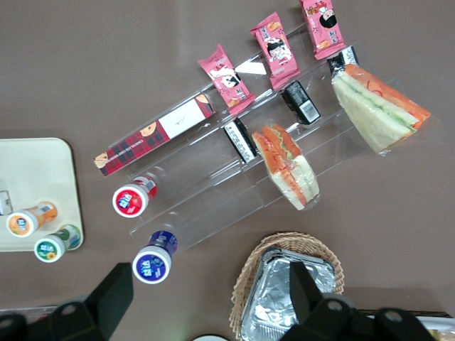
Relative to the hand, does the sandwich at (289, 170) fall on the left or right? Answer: Right.
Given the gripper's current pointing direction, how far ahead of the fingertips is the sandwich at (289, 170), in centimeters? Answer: Looks like 20.9 cm.
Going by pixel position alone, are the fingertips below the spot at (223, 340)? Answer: No.
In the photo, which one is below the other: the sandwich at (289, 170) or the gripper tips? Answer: In the photo, the gripper tips are below the sandwich at (289, 170).
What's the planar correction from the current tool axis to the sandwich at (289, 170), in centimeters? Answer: Shift 8.6 cm right and 2.7 cm up.
